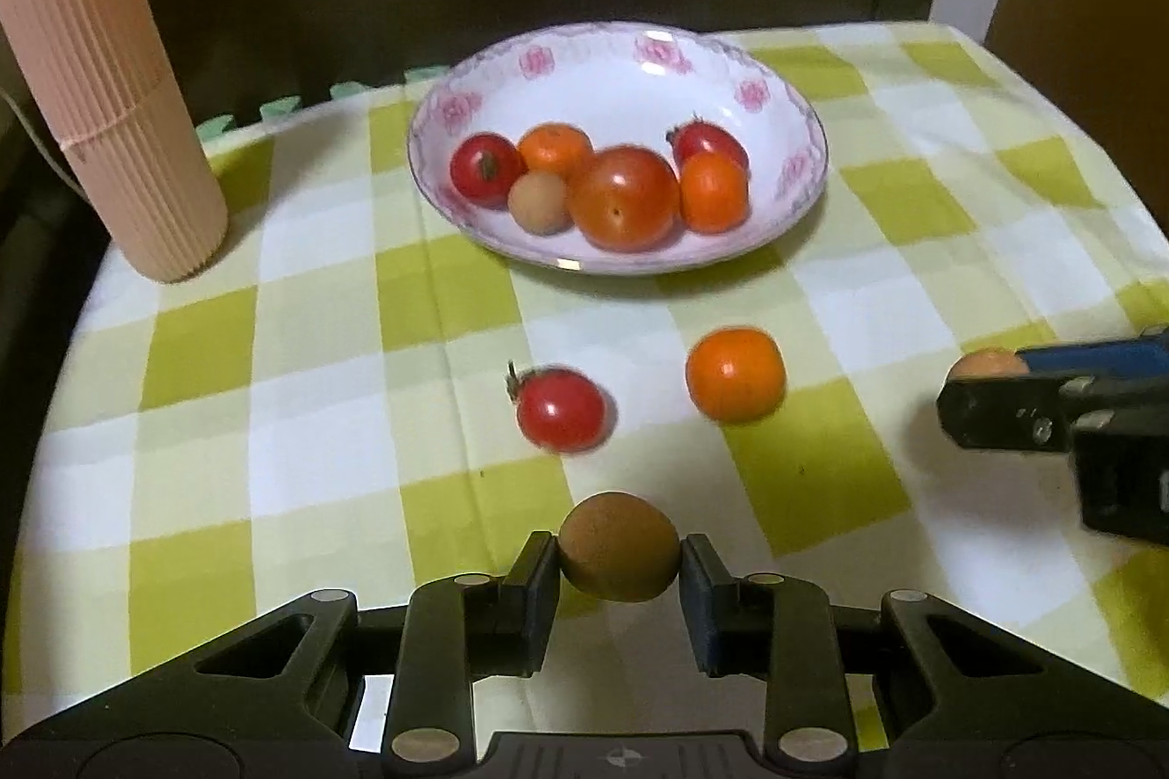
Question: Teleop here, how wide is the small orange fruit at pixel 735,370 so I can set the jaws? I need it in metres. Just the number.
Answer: 0.033

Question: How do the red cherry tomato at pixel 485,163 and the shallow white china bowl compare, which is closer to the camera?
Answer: red cherry tomato

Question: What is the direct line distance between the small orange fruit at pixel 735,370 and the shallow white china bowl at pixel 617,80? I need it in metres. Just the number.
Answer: 0.196

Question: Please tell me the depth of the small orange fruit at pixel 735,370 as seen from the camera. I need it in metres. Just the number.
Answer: 0.214

